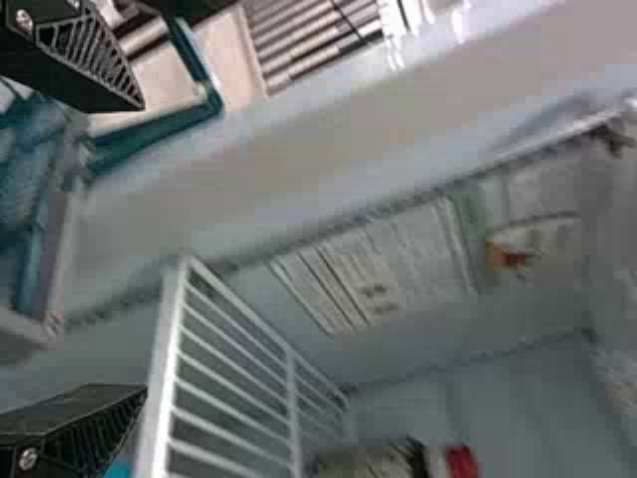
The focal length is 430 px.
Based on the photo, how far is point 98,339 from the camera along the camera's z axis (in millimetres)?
383

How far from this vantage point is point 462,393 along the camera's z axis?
494 mm

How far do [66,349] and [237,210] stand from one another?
241 mm

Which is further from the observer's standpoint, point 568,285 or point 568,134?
point 568,285

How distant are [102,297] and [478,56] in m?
0.316

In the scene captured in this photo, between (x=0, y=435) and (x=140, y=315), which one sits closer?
(x=0, y=435)

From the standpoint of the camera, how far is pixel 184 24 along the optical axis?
23.2cm

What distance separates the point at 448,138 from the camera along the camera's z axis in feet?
0.860

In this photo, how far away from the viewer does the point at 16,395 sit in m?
0.431

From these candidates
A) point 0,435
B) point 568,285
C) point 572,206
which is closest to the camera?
point 0,435

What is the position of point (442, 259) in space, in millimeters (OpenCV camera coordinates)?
(98, 17, 348)

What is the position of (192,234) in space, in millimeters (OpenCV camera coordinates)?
(-89, -4, 300)

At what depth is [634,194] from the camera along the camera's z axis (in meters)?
0.264

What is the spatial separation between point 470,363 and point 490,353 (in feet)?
0.084

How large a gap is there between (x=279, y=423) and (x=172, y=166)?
0.725 ft

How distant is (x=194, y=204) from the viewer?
0.281 m

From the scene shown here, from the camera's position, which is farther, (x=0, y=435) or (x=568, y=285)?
(x=568, y=285)

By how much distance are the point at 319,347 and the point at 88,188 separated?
0.845 ft

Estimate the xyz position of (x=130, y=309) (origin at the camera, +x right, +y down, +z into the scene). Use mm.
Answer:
(-157, 59, 353)

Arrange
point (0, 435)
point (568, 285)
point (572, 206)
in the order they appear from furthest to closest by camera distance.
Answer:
1. point (568, 285)
2. point (572, 206)
3. point (0, 435)

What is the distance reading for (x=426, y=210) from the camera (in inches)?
11.97

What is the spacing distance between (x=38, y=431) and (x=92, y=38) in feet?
0.366

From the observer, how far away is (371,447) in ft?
1.119
